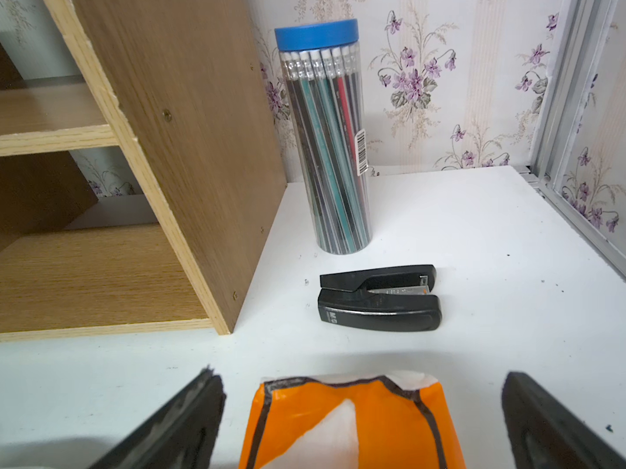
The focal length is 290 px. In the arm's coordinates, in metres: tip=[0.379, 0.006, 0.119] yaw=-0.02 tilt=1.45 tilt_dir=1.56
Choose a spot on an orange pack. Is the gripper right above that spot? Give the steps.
Orange pack: pixel (346, 430)
Spot straight below the gripper: (364, 444)
Offset right in the image ≈ -0.007 m
Offset up in the image ≈ 0.004 m
Image right, in the arm's axes = (cos(yaw), sin(yaw)) = (cos(-0.02), sin(-0.02)) = (1.000, -0.020)
Image up, in the arm's axes = (-sin(yaw), cos(yaw)) = (0.020, 1.000)
Move = offset right × image right + offset up × image up = -0.007 × (1.000, -0.020) + 0.004 × (0.020, 1.000) = (-0.007, 0.004) m
Goal = tip + move = (0.379, 0.006) + (-0.007, 0.004) = (0.372, 0.010) m
Distance to move = √((-0.007)² + 0.004²) = 0.008 m
Lined up (within 0.02 m)? 0.008 < 0.02, so yes
